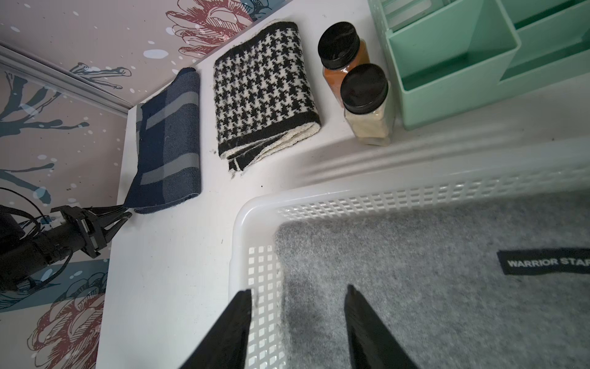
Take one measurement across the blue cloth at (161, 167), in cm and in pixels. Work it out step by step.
Real size ≈ 28.4 cm
Edge pixels: (161, 92), (162, 208)
Apparent size = √((162 - 161)² + (208 - 92)²) = 116 px
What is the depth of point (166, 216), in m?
0.474
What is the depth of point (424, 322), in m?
0.186
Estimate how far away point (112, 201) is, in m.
0.637
